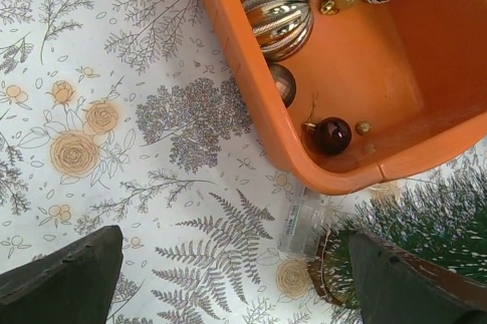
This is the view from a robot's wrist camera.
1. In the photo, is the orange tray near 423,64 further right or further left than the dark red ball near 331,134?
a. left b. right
b
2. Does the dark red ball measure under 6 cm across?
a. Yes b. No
a
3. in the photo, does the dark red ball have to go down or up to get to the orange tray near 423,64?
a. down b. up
b
